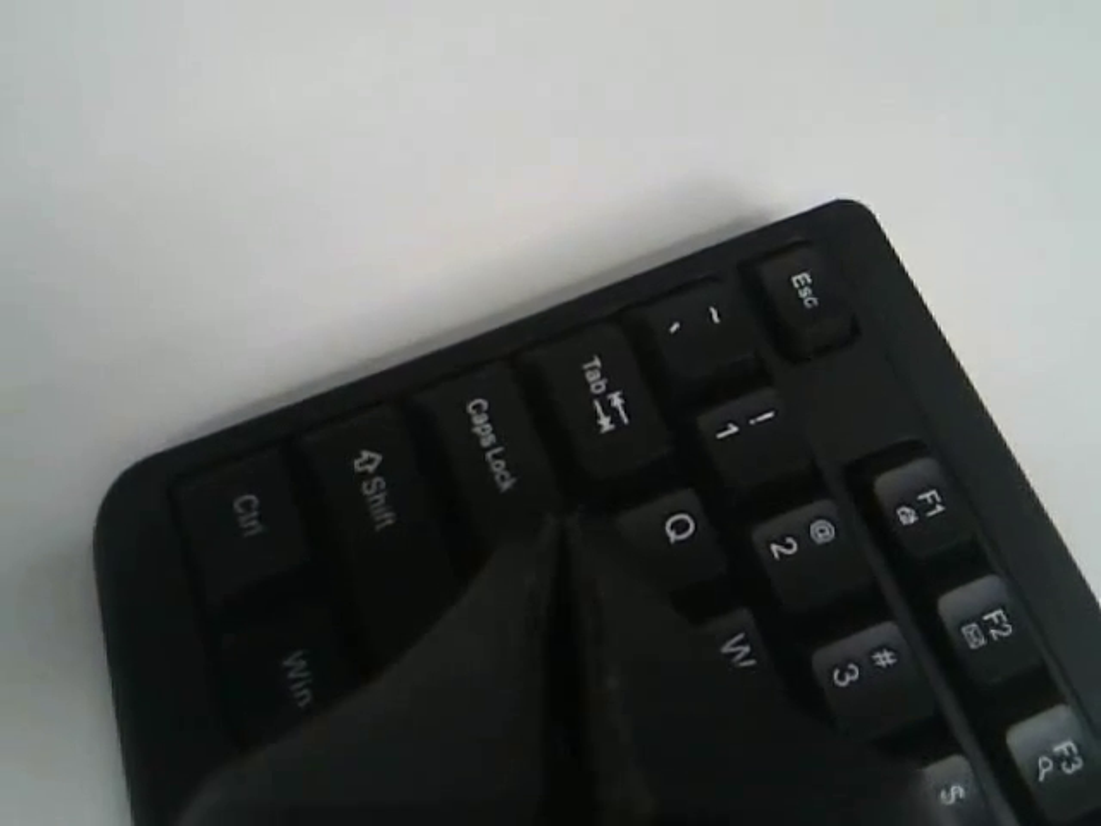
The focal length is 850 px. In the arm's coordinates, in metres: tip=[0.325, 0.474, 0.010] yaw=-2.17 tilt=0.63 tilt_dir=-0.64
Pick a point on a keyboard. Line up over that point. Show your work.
Keyboard: at (759, 405)
Going straight down, the gripper lands at: (552, 618)
Offset right in the image ≈ 0.030 m
Offset up in the image ≈ 0.032 m
Image right, in the arm's axes = (cos(yaw), sin(yaw)) = (cos(-2.17), sin(-2.17)) = (-0.564, -0.826)
Image up, in the arm's axes = (-sin(yaw), cos(yaw)) = (0.826, -0.564)
Move = offset right × image right + offset up × image up = 0.030 × (-0.564, -0.826) + 0.032 × (0.826, -0.564) = (0.010, -0.043) m
Target = tip + move = (0.325, 0.474) + (0.010, -0.043) = (0.335, 0.431) m
Length of the move = √(0.010² + (-0.043)²) = 0.044 m
Lined up before moving (within 0.02 m)? 0.044 ≥ 0.02, so no
